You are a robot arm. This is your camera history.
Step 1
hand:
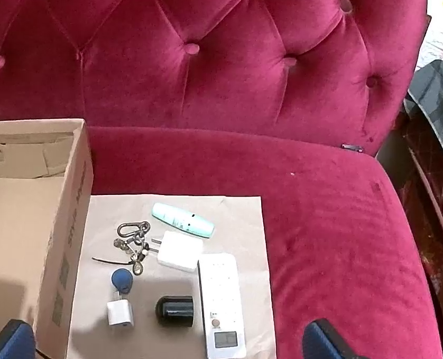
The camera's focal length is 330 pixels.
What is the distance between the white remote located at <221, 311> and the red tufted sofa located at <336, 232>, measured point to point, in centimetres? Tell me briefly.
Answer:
24.0 cm or so.
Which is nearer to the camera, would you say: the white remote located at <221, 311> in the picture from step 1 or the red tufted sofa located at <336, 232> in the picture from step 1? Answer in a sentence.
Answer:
Pretty sure it's the white remote.
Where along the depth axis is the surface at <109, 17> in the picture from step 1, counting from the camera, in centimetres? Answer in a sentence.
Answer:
That's 47.0 cm.
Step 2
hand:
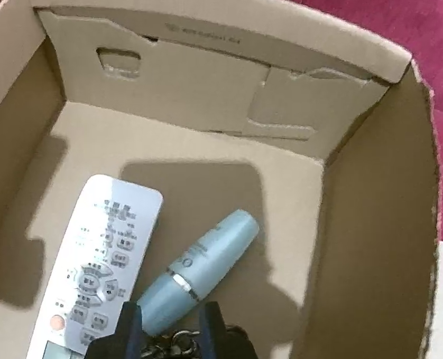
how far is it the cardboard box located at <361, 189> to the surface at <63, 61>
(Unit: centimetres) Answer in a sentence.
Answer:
I'd say 20.3 cm.
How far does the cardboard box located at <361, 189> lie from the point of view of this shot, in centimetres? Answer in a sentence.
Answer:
It's roughly 16.7 cm from the lens.
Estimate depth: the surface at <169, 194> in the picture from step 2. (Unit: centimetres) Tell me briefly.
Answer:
Maybe 20.8 cm.
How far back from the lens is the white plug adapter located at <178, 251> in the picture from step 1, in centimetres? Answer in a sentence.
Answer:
The depth is 39.7 cm.
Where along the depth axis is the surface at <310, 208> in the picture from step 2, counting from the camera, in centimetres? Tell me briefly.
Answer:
21.7 cm, roughly.
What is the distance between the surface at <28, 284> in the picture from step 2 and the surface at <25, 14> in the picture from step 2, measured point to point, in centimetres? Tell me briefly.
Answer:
About 16.7 cm.
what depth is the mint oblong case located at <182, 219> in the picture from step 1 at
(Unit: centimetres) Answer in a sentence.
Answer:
The depth is 43.2 cm.
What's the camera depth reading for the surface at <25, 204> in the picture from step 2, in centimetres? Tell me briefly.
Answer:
Close to 19.1 cm.
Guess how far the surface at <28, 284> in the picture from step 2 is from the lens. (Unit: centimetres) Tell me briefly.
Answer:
Close to 16.8 cm.
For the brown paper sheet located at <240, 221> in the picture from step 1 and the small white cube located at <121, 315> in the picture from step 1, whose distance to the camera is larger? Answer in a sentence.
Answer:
The brown paper sheet is more distant.
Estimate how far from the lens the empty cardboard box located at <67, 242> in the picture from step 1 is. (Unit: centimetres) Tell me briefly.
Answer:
Depth: 32.1 cm.
